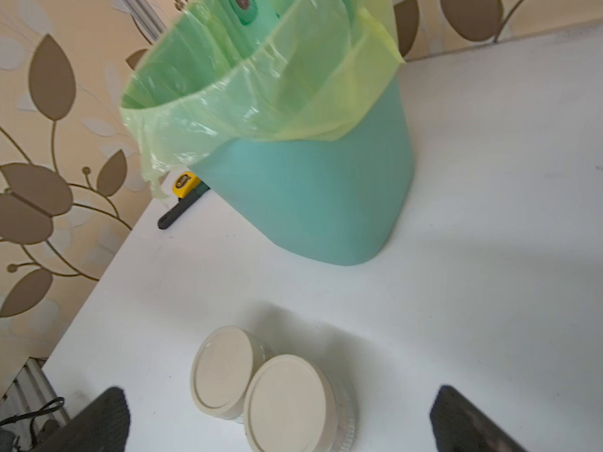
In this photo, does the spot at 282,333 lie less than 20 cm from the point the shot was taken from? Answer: no
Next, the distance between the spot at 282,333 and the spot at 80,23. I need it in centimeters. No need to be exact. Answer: 74 cm
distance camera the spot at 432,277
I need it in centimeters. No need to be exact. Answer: 34 cm
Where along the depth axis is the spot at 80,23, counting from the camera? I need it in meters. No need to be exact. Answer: 0.63 m
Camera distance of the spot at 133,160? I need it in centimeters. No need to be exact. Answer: 75 cm
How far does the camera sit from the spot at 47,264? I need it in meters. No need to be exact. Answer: 0.63 m
